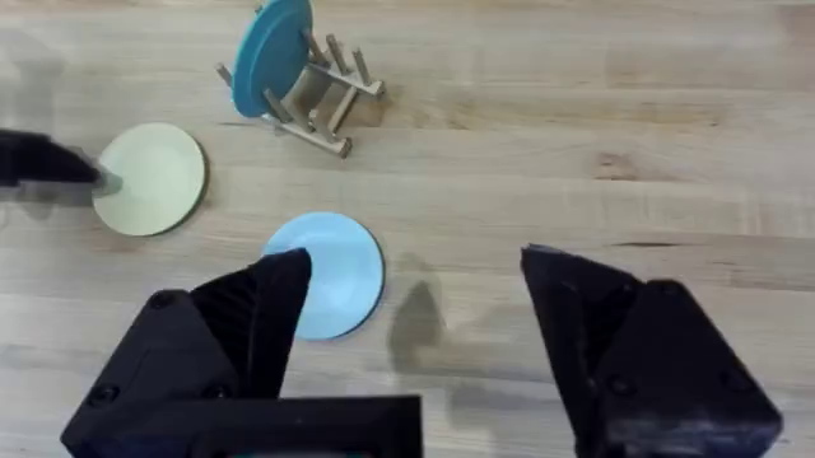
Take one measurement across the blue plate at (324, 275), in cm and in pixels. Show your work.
True size ≈ 11.5 cm
Edge pixels: (306, 214), (353, 330)
Size in pixels = √((353 - 306)² + (330 - 214)²) = 125 px
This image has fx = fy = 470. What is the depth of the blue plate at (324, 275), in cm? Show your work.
Depth = focal length · true size / size in pixels = 470 · 11.5 / 125 = 43.2 cm
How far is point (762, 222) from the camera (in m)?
0.401
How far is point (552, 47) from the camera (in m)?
0.455
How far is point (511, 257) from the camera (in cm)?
41.3
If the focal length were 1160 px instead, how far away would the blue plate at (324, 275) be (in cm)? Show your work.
Depth = focal length · true size / size in pixels = 1160 · 11.5 / 125 = 106.7 cm
